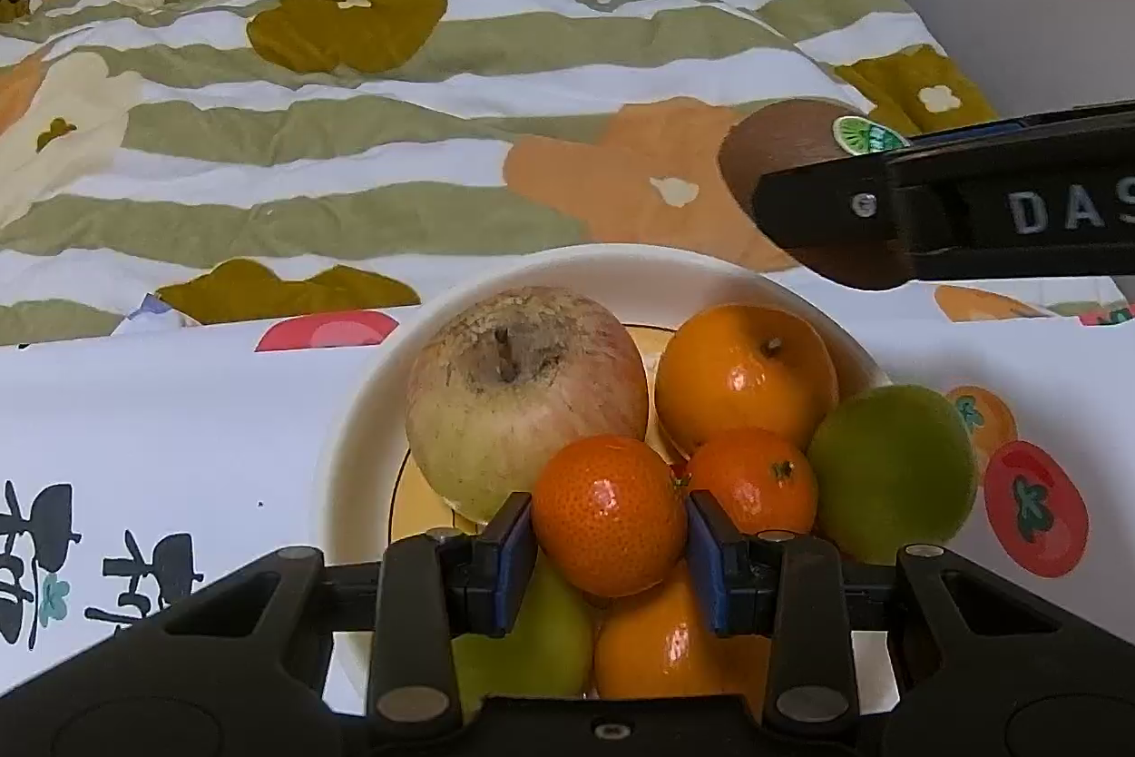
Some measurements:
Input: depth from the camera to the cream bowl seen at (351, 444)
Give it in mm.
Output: Estimated at 199mm.
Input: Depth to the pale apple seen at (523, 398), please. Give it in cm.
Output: I'd say 17.6cm.
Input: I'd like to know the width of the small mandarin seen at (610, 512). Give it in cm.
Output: Somewhere near 3.2cm.
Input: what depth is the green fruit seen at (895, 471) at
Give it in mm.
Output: Estimated at 173mm.
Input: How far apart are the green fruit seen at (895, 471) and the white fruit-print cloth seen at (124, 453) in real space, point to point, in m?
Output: I get 0.276m.
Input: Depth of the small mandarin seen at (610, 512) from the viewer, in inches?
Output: Looks like 5.3in.
